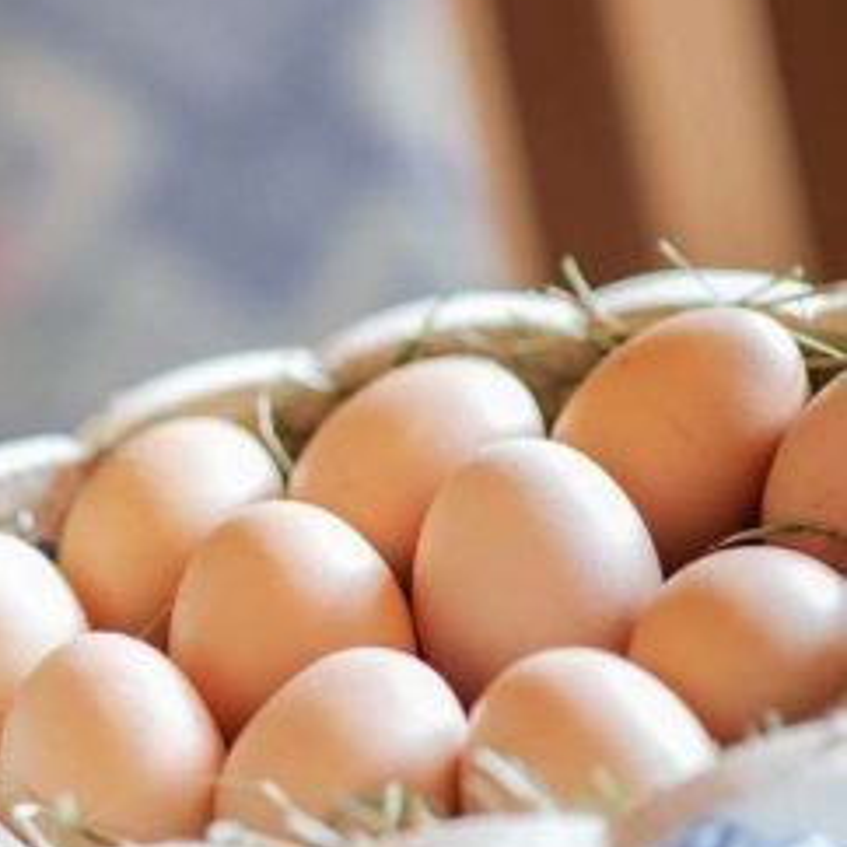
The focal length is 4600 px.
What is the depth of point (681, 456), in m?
0.889
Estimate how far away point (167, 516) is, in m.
0.933
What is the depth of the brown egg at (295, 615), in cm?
87.1
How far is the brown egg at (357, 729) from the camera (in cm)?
81.2
